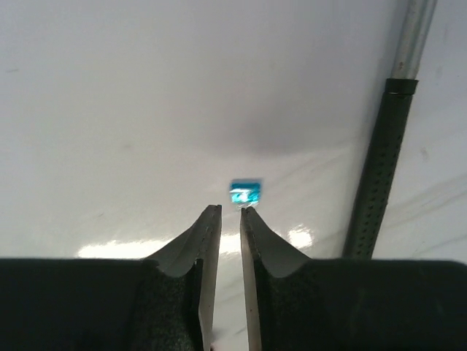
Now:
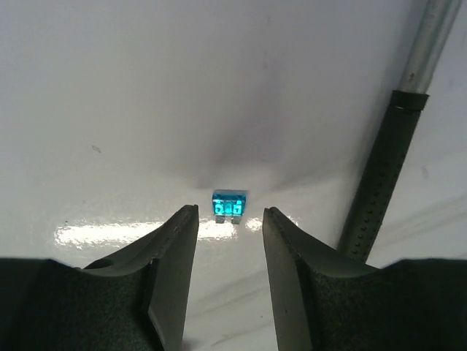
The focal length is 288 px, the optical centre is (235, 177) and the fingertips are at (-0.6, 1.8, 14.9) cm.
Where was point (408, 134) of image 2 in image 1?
[403, 116]
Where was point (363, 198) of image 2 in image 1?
[367, 177]
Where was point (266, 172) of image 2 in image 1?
[278, 159]
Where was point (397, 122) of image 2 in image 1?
[392, 106]
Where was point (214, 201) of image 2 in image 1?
[232, 189]
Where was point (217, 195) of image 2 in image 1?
[235, 184]
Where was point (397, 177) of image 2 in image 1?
[397, 157]
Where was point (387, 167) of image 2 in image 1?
[386, 148]
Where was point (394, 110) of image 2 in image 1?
[388, 96]
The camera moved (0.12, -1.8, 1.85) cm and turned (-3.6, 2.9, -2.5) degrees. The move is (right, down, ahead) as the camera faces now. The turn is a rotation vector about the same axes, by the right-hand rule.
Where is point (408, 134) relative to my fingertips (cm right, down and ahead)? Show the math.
In image 1: (403, 116)
Lens distortion: small
With the camera's turn undone = (403, 116) rotated by (3.6, -2.9, 2.5) degrees = (389, 106)
Shift in y = 106 − 134 = -28 px
Pixels from centre = 106 − 177 = -71 px
Depth = (focal length × move down − pixels from centre × move ahead) / shift = (288 × (-1.8) − (-71) × 1.85) / (-28) = (-518.4 − (-131.35)) / (-28) = -387.05 / (-28) = 13.8 cm
Right of the camera = (x − centre x) × depth / focal length = (408 − 235) × 13.8 / 288 = 8.3 cm
Down from the camera = (y − centre y) × depth / focal length = (134 − 177) × 13.8 / 288 = -2.1 cm
Offset = (right, down, depth) − fingertips = (8.3, -2.1, 13.8) − (-0.6, 1.8, 14.9) = (8.9, -3.9, -1.1) cm
Between the fingers? no
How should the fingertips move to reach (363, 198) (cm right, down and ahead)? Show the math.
In image 1: (367, 177)
Lens distortion: small
With the camera's turn undone = (367, 177) rotated by (3.6, -2.9, 2.5) degrees = (350, 164)
Shift in y = 164 − 198 = -34 px
Pixels from centre = 164 − 177 = -13 px
Depth = (focal length × move down − pixels from centre × move ahead) / shift = (288 × (-1.8) − (-13) × 1.85) / (-34) = (-518.4 − (-24.05)) / (-34) = -494.35 / (-34) = 14.5 cm
Right of the camera = (x − centre x) × depth / focal length = (363 − 235) × 14.5 / 288 = 6.4 cm
Down from the camera = (y − centre y) × depth / focal length = (198 − 177) × 14.5 / 288 = 1.1 cm
Offset = (right, down, depth) − fingertips = (6.4, 1.1, 14.5) − (-0.6, 1.8, 14.9) = (7.0, -0.7, -0.4) cm
Between the fingers? no
